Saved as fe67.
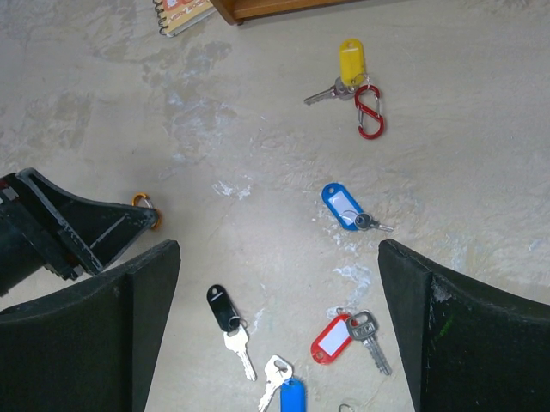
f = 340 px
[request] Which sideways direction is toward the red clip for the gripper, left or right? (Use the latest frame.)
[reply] Right.
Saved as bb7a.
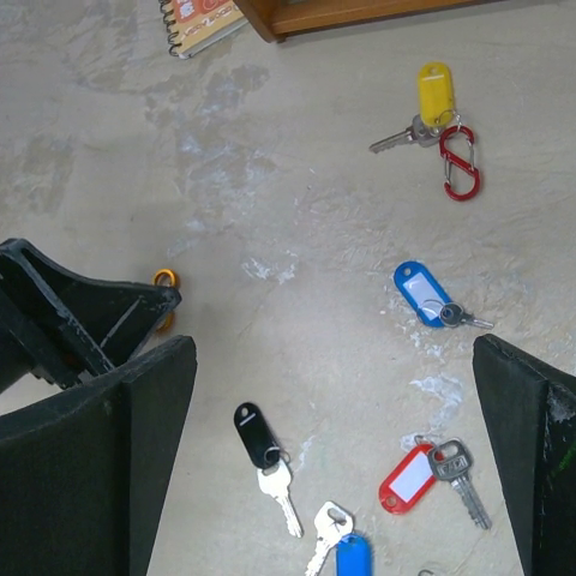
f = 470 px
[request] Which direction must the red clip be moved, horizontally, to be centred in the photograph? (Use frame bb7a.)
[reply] Left.
